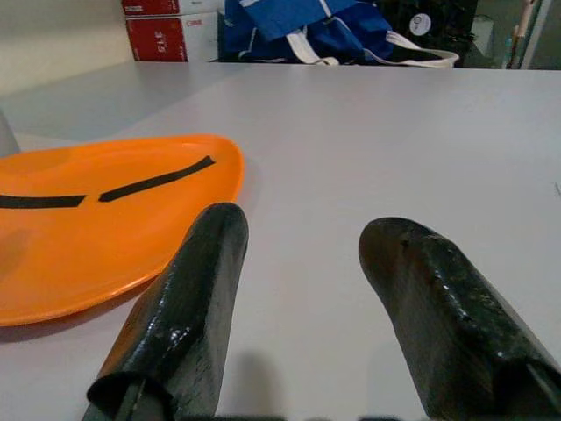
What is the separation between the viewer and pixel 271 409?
13.0 cm

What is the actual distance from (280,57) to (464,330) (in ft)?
2.710

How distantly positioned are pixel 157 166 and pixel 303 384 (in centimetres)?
24.0

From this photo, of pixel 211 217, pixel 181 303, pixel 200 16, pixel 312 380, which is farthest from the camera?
pixel 200 16

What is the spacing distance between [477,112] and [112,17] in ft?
2.569

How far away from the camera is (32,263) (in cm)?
21.1

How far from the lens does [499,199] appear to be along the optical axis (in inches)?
9.74

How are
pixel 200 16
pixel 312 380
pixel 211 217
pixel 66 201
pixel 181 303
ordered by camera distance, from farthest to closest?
pixel 200 16
pixel 66 201
pixel 312 380
pixel 211 217
pixel 181 303

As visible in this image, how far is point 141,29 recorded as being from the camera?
81.2cm

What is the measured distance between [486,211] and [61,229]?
287mm

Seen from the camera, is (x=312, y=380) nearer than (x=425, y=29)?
Yes

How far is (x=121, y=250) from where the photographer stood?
0.714 ft

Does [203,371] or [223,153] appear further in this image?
[223,153]

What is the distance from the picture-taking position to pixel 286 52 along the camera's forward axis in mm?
787

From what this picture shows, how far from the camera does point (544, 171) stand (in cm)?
27.7

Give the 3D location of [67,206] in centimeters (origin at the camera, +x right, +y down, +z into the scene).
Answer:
(-16.1, 0.1, 26.8)

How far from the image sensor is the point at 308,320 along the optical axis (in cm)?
16.2

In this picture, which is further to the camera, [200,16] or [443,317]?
[200,16]

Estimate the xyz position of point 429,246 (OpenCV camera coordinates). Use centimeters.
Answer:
(3.1, 0.8, 7.5)

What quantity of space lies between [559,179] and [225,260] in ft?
0.961

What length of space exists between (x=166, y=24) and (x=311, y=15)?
0.320m

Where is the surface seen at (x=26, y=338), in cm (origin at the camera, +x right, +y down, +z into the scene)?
(-11.7, 6.2, 16.5)

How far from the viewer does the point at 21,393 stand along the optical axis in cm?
14.1
